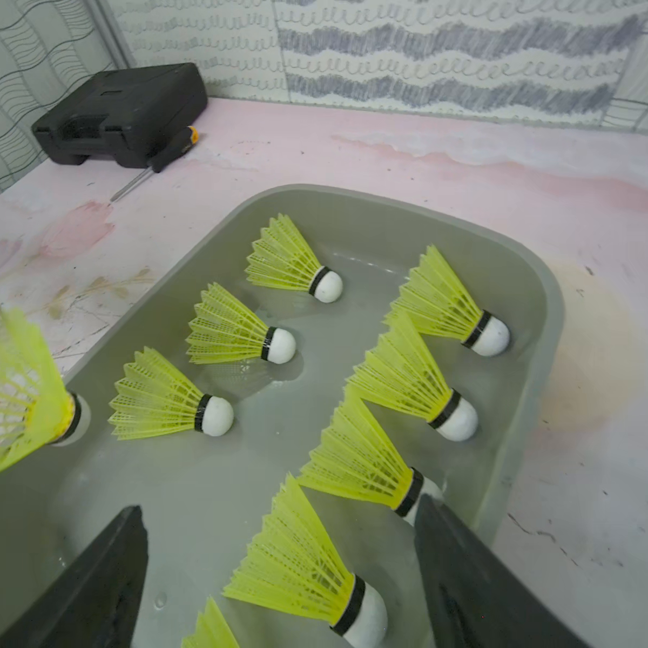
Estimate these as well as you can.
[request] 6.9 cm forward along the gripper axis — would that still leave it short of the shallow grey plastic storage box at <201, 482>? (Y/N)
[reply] Y.
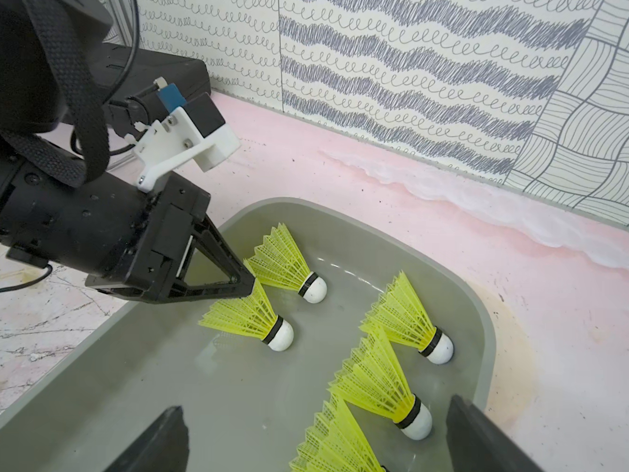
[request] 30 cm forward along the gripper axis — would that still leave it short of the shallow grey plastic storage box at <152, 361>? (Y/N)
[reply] N.
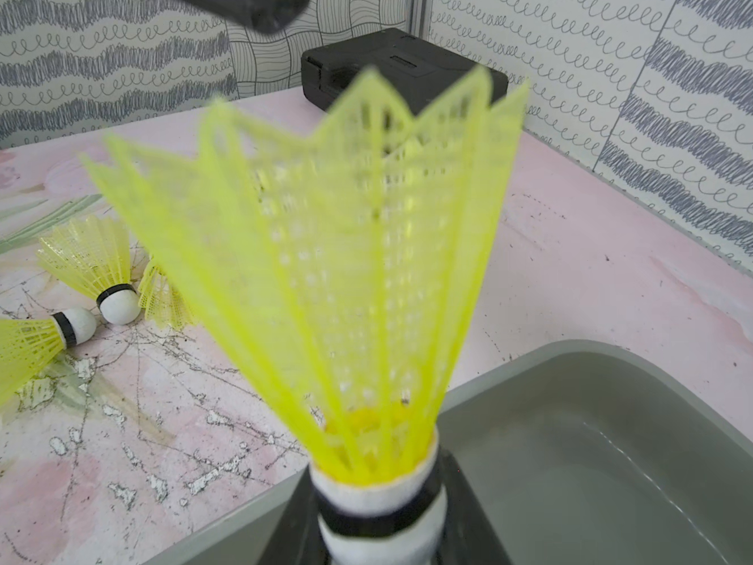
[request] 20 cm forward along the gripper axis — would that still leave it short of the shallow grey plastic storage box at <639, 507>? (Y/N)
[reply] N.
